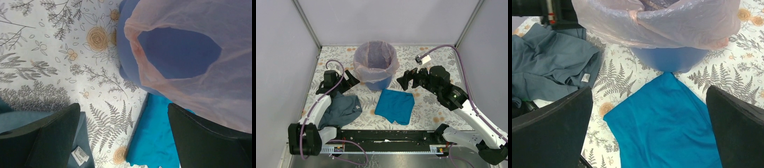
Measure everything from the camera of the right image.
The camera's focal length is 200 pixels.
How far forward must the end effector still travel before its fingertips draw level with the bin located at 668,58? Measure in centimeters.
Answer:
18.0
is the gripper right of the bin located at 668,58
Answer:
No
